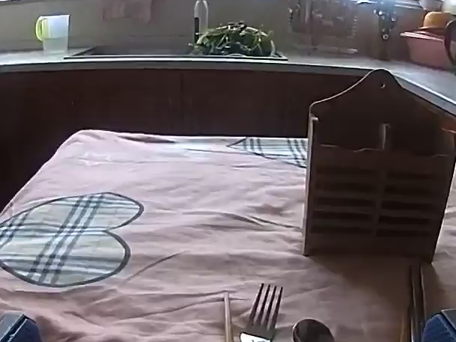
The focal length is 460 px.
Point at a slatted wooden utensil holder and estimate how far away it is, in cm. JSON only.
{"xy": [382, 158], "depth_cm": 41.7}
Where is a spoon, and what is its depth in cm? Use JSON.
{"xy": [311, 337], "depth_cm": 33.3}
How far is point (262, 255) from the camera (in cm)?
45.0
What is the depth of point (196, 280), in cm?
40.5
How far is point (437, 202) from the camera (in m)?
0.427
